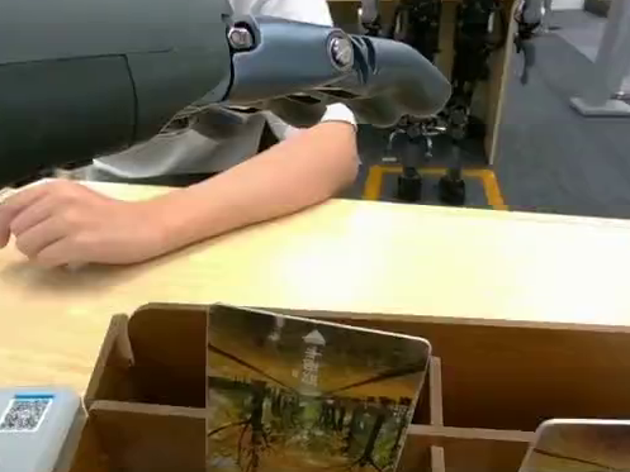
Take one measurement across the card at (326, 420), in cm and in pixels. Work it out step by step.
Real span ≈ 5.4 cm
Endpoints: (204, 399), (405, 434)
Apparent span = √((405 - 204)² + (434 - 399)²) = 204 px
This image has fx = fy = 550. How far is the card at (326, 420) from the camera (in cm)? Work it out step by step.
Depth = focal length × real span / apparent span = 550 × 5.4 / 204 = 14.6 cm
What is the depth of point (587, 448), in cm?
11.3
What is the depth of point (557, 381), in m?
0.163
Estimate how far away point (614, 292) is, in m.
0.388
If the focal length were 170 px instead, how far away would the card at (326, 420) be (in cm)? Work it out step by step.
Depth = focal length × real span / apparent span = 170 × 5.4 / 204 = 4.5 cm
